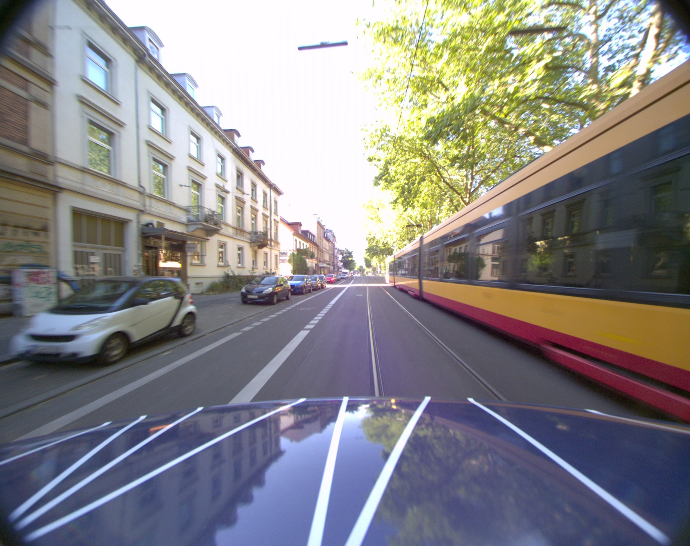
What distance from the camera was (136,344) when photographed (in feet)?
15.9

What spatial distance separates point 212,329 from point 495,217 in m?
8.27

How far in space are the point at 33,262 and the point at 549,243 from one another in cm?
1363

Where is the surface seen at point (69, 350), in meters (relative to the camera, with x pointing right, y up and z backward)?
(-4.55, -1.23, -3.98)

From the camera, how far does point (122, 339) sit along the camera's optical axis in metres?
4.51

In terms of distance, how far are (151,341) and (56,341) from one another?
4.68ft

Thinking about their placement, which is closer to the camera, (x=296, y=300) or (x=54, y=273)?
(x=54, y=273)

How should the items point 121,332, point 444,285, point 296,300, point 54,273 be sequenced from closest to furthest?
point 121,332
point 444,285
point 54,273
point 296,300

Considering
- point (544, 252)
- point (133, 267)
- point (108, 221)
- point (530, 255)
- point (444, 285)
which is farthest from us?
point (133, 267)

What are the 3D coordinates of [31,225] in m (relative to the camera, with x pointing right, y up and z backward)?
(-10.07, 1.59, -7.74)

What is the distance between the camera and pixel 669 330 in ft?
6.62

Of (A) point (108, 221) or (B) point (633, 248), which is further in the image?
(A) point (108, 221)

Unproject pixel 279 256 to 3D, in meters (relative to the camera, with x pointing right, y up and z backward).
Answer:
(-8.67, 2.54, -31.33)

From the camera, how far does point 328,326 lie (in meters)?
7.73

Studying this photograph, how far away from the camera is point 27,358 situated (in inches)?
153

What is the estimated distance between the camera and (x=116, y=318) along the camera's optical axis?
4.49 meters

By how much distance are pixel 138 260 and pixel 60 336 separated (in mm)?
9132

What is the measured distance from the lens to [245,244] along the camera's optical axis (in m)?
22.5

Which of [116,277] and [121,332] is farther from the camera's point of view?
[116,277]

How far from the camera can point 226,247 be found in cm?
1934

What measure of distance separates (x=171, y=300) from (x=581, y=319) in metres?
7.63

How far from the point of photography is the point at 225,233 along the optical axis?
19065mm

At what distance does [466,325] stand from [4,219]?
1364 cm
